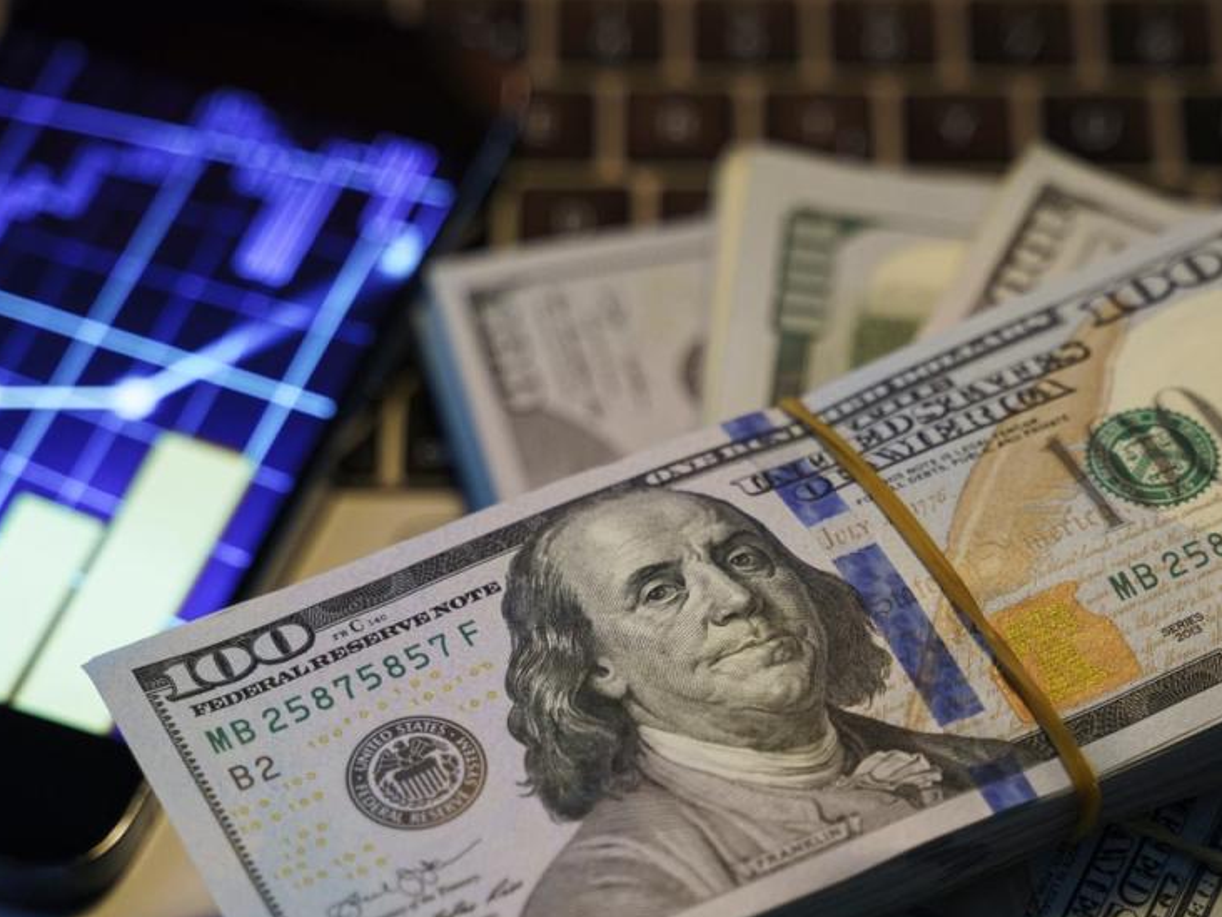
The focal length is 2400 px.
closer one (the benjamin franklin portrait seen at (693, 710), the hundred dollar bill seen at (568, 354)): The benjamin franklin portrait.
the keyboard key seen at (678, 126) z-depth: 37 cm.
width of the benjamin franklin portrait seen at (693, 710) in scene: 5 cm.
